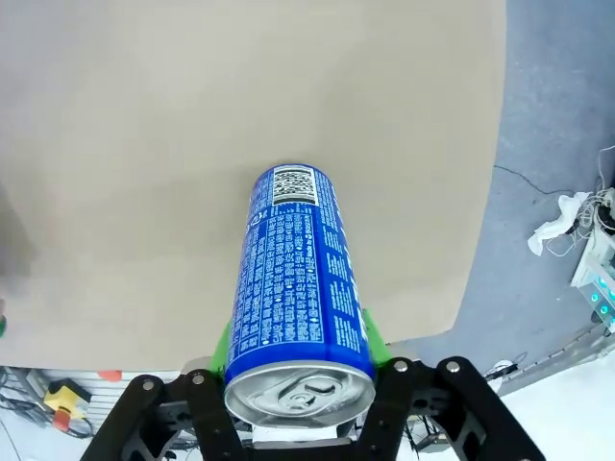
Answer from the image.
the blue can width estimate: 5.3 centimetres.
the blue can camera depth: 14.6 centimetres.
